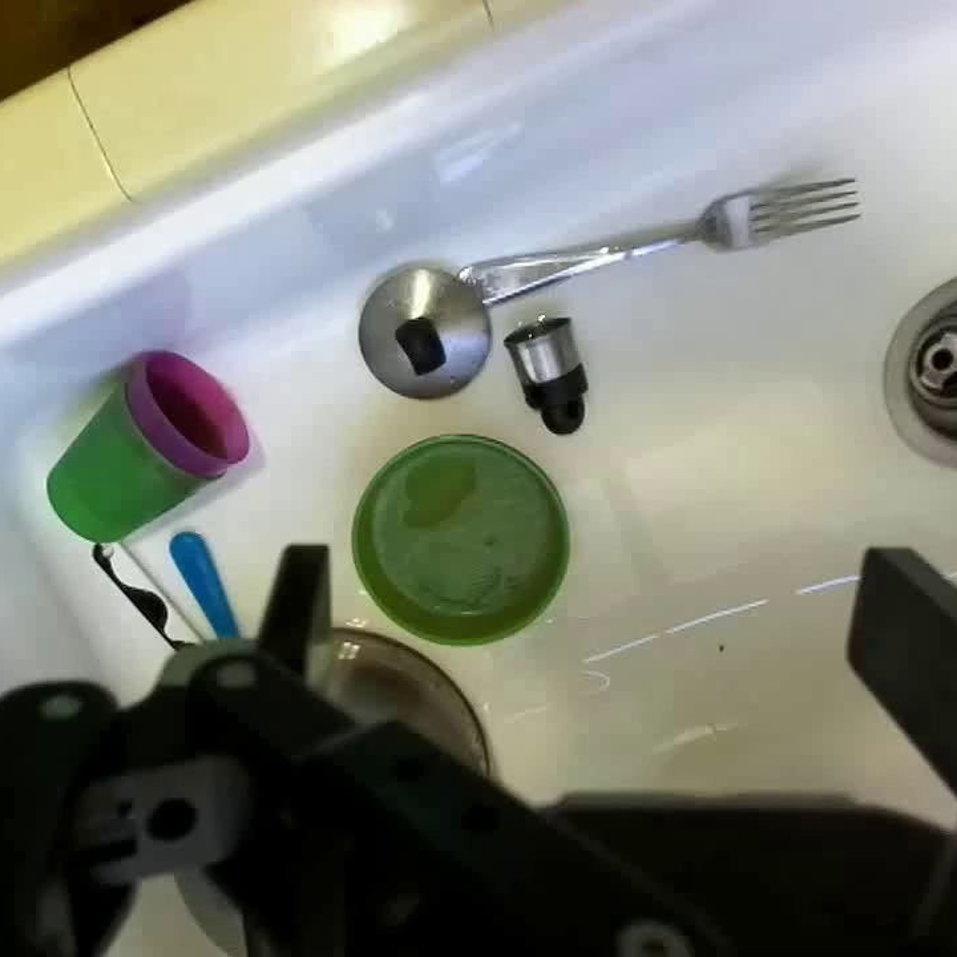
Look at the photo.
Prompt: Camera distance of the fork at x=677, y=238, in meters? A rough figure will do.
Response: About 0.53 meters

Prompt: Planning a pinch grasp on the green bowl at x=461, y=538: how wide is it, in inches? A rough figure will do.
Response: About 5 inches

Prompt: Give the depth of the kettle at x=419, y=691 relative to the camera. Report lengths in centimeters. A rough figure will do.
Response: About 56 centimeters

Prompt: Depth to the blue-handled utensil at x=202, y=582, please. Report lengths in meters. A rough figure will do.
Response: About 0.60 meters

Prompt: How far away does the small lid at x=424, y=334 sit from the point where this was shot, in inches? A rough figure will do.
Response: About 21 inches

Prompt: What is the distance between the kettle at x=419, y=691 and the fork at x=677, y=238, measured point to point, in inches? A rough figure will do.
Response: About 11 inches

